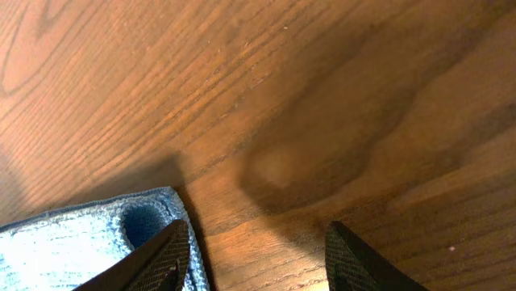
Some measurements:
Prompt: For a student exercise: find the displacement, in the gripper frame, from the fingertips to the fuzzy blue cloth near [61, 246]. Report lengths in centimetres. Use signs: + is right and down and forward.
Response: [-13.0, 6.3, 5.7]

